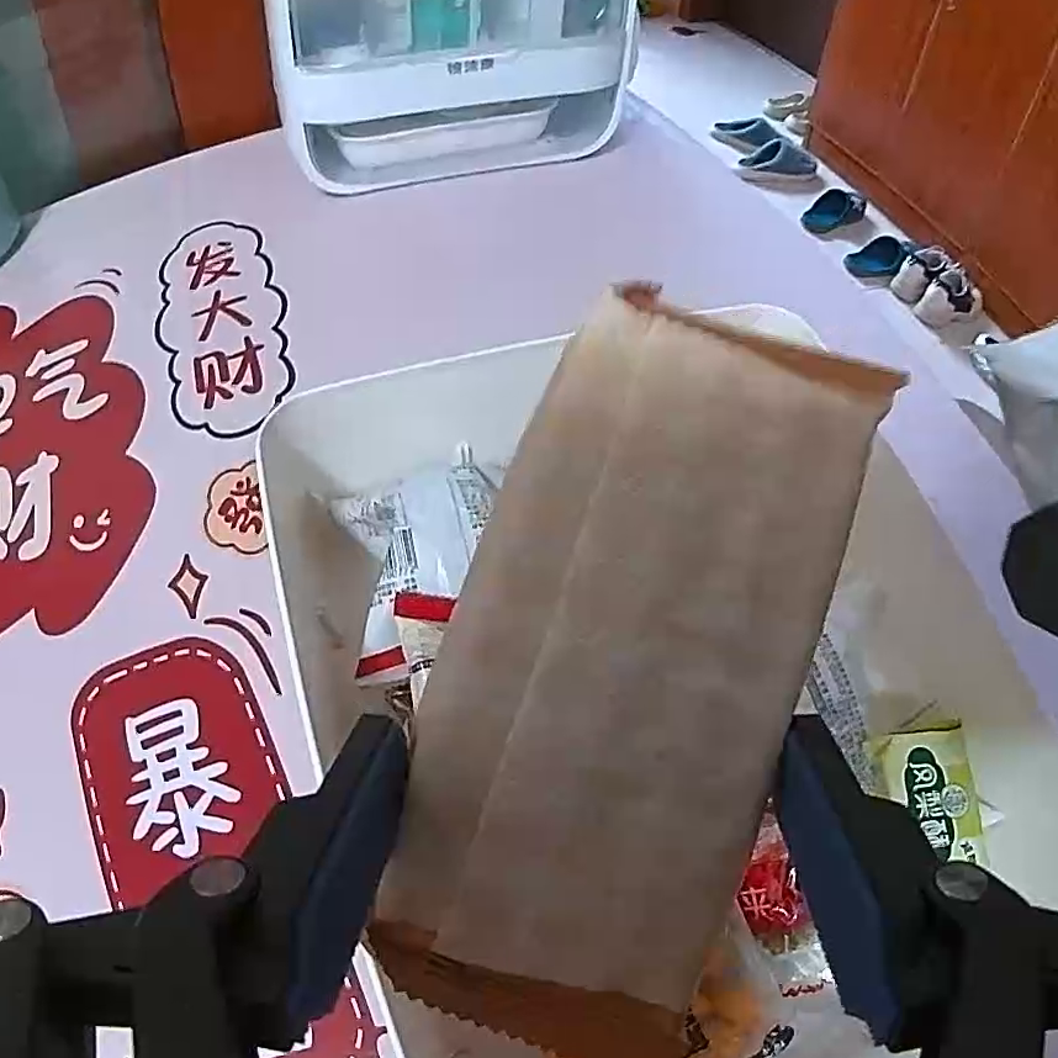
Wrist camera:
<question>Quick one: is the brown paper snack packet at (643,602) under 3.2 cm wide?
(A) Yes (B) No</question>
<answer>(B)</answer>
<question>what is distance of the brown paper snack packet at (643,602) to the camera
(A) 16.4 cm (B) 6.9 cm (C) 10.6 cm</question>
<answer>(C)</answer>
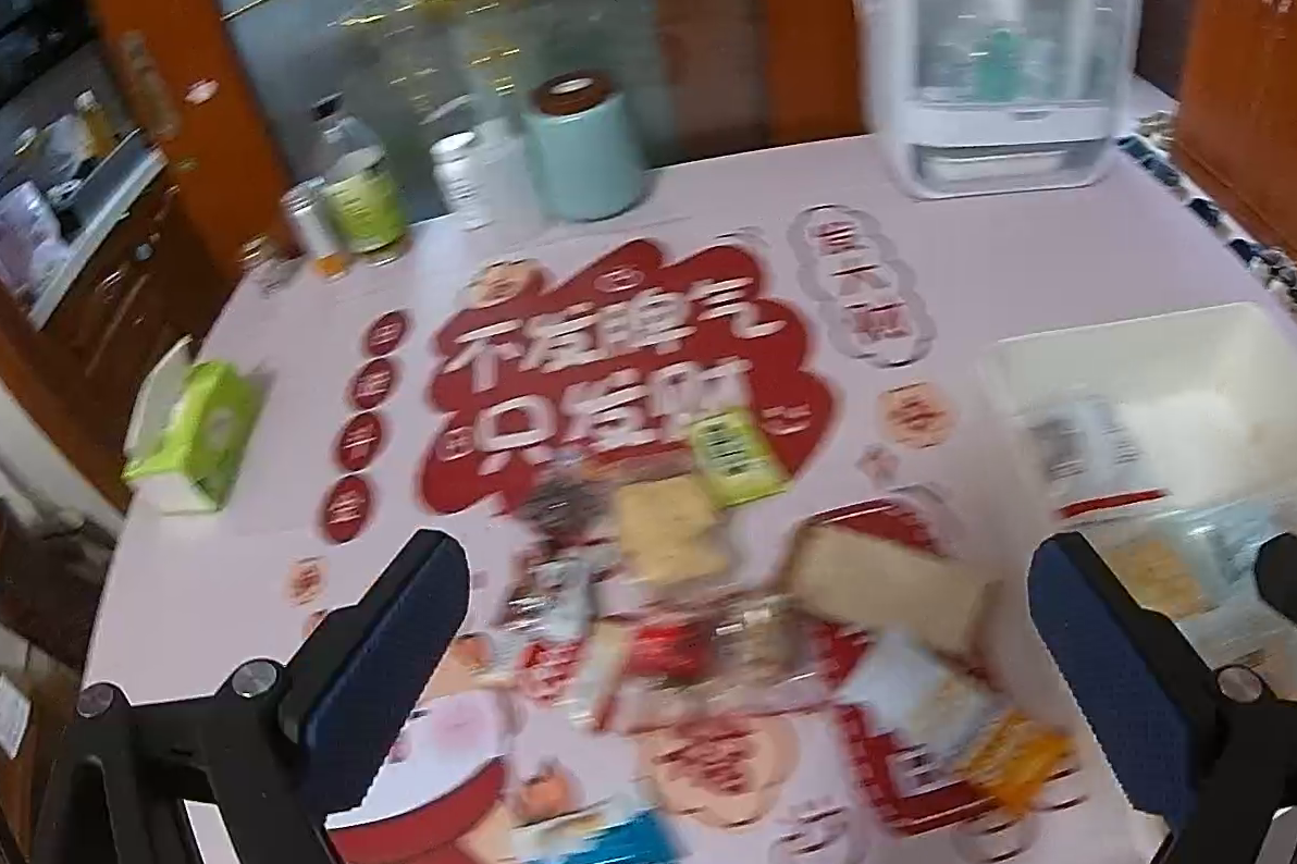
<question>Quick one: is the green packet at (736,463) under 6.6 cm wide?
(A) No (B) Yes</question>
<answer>(B)</answer>
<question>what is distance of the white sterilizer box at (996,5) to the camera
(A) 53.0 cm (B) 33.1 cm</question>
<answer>(A)</answer>
